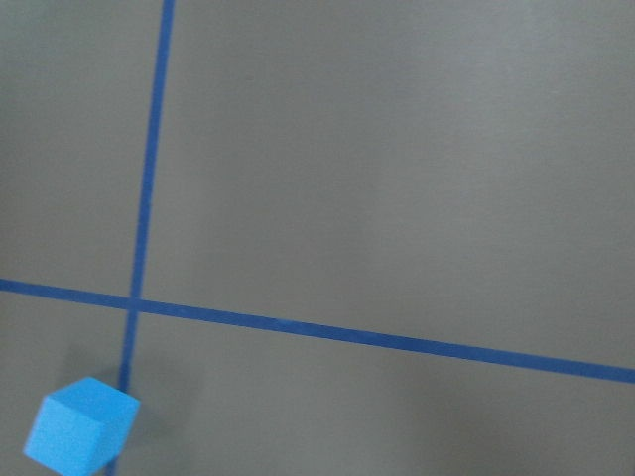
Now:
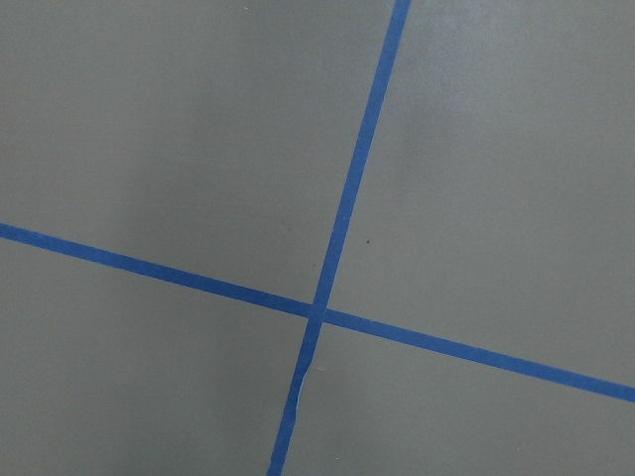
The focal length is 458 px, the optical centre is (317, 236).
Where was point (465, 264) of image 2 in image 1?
[631, 319]
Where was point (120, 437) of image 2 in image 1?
out of view
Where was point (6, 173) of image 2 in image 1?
[194, 258]
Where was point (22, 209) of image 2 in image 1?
[209, 290]
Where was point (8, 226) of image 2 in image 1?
[198, 306]
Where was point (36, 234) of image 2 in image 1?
[223, 311]
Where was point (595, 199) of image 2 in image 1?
out of view
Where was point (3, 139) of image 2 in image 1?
[191, 228]
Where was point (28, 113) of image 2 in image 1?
[211, 204]
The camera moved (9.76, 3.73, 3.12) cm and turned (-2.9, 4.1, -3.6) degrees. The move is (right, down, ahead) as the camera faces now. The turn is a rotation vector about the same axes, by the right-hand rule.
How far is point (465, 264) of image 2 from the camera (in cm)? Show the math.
Same point in image 1: (631, 319)
Lens distortion: small
Without the rotation = (631, 319) rotated by (2.9, -4.1, 3.6) degrees = (578, 310)
Disparity in x = 578 − 465 = 113 px
Pixels from centre = 578 − 317 = 261 px
Depth = (focal length × move right − pixels from centre × move ahead) / disparity = (458 × 9.76 − 261 × 3.12) / 113 = (4470.08 − 814.32) / 113 = 3655.76 / 113 = 32.4 cm
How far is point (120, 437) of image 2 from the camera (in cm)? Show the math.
Same point in image 1: out of view, so can't triangulate
Depth by eye ≈ 33.0 cm
